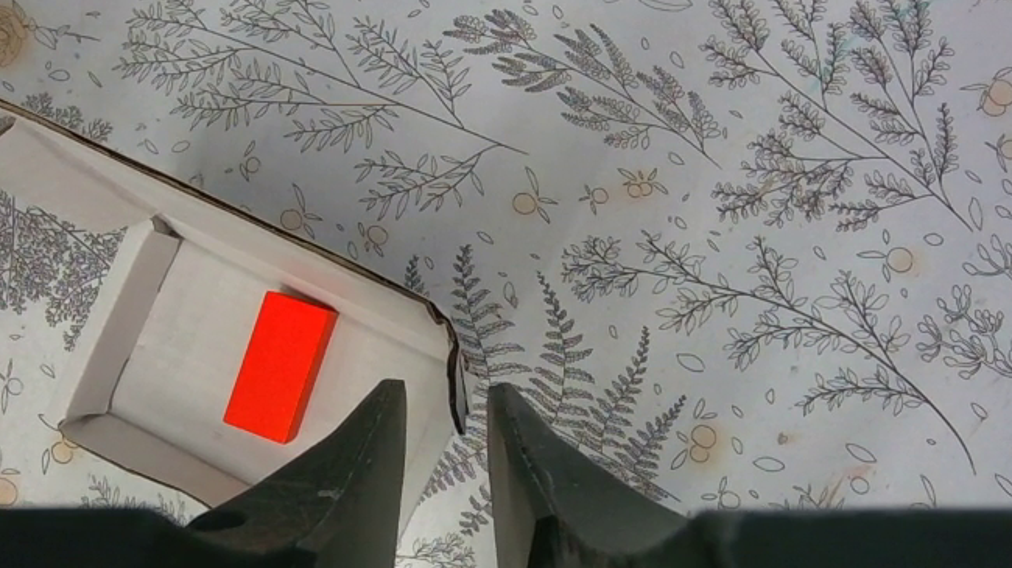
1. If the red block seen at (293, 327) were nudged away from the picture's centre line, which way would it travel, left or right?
left
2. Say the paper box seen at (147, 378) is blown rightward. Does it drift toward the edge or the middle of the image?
the middle
